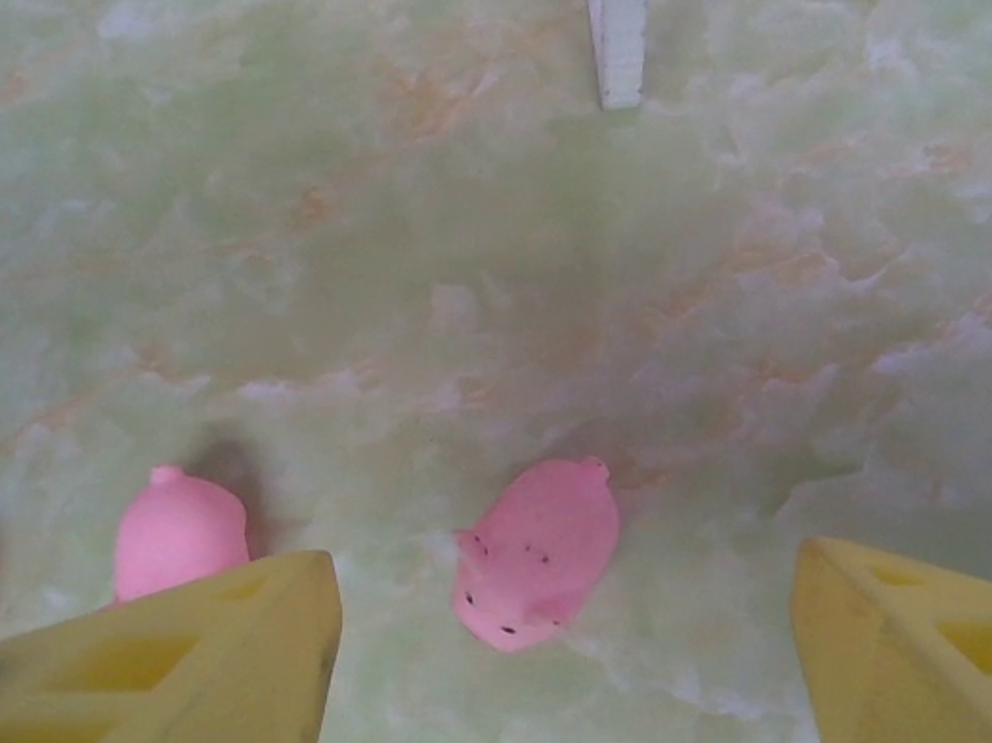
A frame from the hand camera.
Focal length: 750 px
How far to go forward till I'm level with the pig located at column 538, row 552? About 5.8 cm, forward only.
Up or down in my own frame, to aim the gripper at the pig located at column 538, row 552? It's down.
